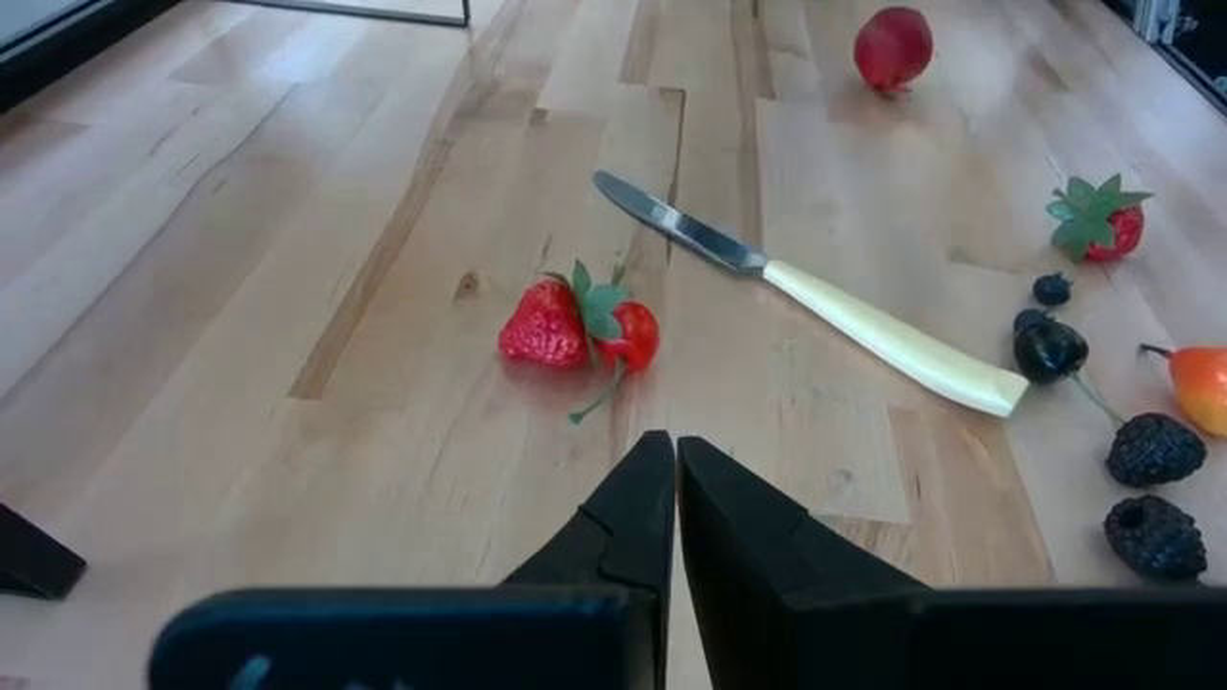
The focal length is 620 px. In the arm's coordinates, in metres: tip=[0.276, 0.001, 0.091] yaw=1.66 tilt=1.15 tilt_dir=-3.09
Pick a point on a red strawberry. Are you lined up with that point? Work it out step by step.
Red strawberry: at (543, 336)
Where the gripper would land if lowered straight down: (632, 649)
Gap right in the picture ≈ -0.033 m
Gap up in the picture ≈ 0.097 m
Picture right, in the arm's axes = (cos(yaw), sin(yaw)) = (cos(1.66), sin(1.66)) = (-0.089, 0.996)
Picture up, in the arm's axes = (-sin(yaw), cos(yaw)) = (-0.996, -0.089)
Move = gap right × picture right + gap up × picture up = -0.033 × (-0.089, 0.996) + 0.097 × (-0.996, -0.089) = (-0.094, -0.042) m
Target = tip + move = (0.276, 0.001) + (-0.094, -0.042) = (0.182, -0.041) m
Length of the move = √((-0.094)² + (-0.042)²) = 0.103 m
Lined up (within 0.02 m)? 0.103 ≥ 0.02, so no
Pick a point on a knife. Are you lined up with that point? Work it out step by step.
Knife: at (965, 380)
Where the gripper would land if lowered straight down: (632, 649)
Gap right in the picture ≈ 0.124 m
Gap up in the picture ≈ 0.091 m
Picture right, in the arm's axes = (cos(yaw), sin(yaw)) = (cos(1.66), sin(1.66)) = (-0.089, 0.996)
Picture up, in the arm's axes = (-sin(yaw), cos(yaw)) = (-0.996, -0.089)
Move = gap right × picture right + gap up × picture up = 0.124 × (-0.089, 0.996) + 0.091 × (-0.996, -0.089) = (-0.102, 0.115) m
Target = tip + move = (0.276, 0.001) + (-0.102, 0.115) = (0.174, 0.116) m
Length of the move = √((-0.102)² + 0.115²) = 0.154 m
Lined up (within 0.02 m)? 0.154 ≥ 0.02, so no
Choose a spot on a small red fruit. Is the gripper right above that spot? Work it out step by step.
Small red fruit: at (892, 50)
Where the gripper would land if lowered straight down: (632, 649)
Gap right in the picture ≈ 0.162 m
Gap up in the picture ≈ 0.340 m
Picture right, in the arm's axes = (cos(yaw), sin(yaw)) = (cos(1.66), sin(1.66)) = (-0.089, 0.996)
Picture up, in the arm's axes = (-sin(yaw), cos(yaw)) = (-0.996, -0.089)
Move = gap right × picture right + gap up × picture up = 0.162 × (-0.089, 0.996) + 0.340 × (-0.996, -0.089) = (-0.353, 0.131) m
Target = tip + move = (0.276, 0.001) + (-0.353, 0.131) = (-0.077, 0.132) m
Length of the move = √((-0.353)² + 0.131²) = 0.377 m
Lined up (within 0.02 m)? 0.377 ≥ 0.02, so no
